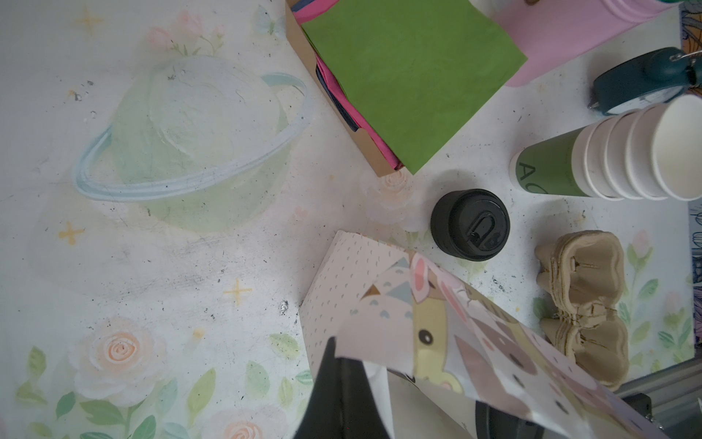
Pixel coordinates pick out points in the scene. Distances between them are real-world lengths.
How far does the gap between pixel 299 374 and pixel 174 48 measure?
15.85 inches

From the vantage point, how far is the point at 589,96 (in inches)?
15.74

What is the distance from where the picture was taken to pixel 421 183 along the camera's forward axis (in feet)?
1.143

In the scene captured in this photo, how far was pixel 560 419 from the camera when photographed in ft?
0.272

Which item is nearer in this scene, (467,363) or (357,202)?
(467,363)

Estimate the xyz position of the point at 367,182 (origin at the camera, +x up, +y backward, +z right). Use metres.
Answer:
(0.037, -0.333, 0.034)

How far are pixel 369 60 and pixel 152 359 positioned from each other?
0.413m

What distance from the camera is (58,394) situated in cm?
27.3

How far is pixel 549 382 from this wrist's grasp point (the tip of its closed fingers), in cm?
8.8

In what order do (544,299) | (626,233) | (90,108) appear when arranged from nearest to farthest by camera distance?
(90,108), (544,299), (626,233)

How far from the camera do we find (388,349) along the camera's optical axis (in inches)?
3.17

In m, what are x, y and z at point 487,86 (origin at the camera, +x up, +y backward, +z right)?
(0.141, -0.298, 0.177)

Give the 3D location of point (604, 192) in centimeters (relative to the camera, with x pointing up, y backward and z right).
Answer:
(1.8, -26.6, 28.4)

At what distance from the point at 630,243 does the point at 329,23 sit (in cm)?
59.0

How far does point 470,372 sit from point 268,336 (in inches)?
11.35

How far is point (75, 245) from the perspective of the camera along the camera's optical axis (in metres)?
0.272

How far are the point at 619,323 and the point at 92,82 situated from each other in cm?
72.5

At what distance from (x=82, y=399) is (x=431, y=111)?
503 millimetres

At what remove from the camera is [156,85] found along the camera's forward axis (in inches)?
11.16

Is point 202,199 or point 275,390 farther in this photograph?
point 275,390

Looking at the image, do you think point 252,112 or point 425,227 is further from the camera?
point 425,227

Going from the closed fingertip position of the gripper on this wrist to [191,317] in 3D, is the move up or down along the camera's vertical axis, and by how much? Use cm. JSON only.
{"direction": "down", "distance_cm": 6.9}

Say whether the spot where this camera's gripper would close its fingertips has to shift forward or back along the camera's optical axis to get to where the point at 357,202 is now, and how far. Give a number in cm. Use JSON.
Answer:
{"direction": "forward", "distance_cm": 23.7}

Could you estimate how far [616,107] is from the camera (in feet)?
1.214

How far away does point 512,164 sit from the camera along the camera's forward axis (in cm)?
36.9

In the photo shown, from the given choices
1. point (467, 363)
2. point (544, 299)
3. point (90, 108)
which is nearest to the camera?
point (467, 363)

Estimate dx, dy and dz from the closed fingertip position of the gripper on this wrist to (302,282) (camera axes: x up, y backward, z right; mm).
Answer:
(-35, -226, -51)
